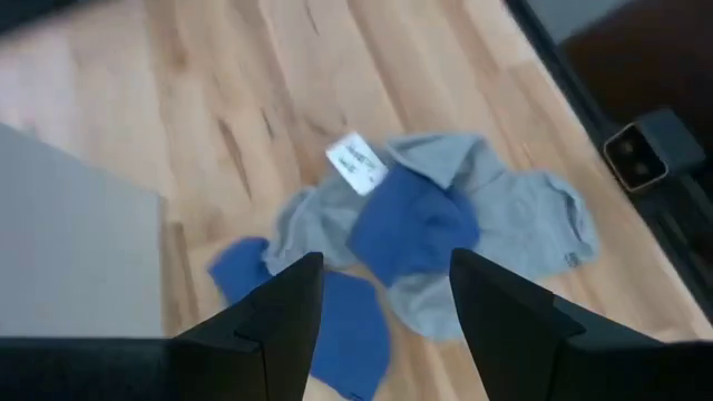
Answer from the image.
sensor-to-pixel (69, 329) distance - 21 centimeters
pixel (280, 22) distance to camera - 39 centimeters
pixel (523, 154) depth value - 31 centimeters
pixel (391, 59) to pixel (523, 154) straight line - 16 centimeters
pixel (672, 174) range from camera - 24 centimeters
